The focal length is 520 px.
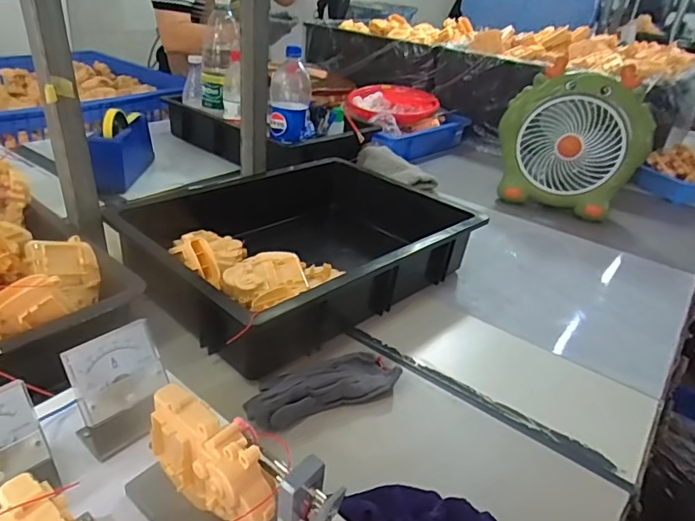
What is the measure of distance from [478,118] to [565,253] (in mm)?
568

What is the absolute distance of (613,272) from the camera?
34.74 inches

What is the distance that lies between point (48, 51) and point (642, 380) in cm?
74.9

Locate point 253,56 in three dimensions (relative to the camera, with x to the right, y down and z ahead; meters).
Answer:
(-0.136, -0.291, 0.726)

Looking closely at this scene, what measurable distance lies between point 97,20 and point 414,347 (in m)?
2.117

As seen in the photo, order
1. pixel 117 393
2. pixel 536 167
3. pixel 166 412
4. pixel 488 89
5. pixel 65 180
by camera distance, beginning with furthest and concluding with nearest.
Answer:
pixel 488 89 → pixel 536 167 → pixel 65 180 → pixel 117 393 → pixel 166 412

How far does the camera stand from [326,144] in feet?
3.571

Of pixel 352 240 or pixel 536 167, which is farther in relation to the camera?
pixel 536 167

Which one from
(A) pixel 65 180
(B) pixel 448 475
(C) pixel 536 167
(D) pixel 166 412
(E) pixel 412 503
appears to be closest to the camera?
(D) pixel 166 412

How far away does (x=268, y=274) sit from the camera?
0.596 metres

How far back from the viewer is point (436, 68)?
1.433 m

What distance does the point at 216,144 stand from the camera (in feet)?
3.639

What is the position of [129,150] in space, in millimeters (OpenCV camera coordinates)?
(-400, -202, 914)

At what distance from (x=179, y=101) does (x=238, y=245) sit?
647mm

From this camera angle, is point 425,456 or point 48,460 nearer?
point 48,460

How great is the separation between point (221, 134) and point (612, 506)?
3.025ft

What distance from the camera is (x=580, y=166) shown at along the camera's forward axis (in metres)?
1.038

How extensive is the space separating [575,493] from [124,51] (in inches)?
95.25

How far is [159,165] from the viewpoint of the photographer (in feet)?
3.488

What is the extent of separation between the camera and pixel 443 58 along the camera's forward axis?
141.5cm

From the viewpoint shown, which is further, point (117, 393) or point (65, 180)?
point (65, 180)

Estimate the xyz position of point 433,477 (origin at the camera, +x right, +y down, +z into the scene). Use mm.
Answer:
(77, 199, 495)

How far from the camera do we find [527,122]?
1051mm
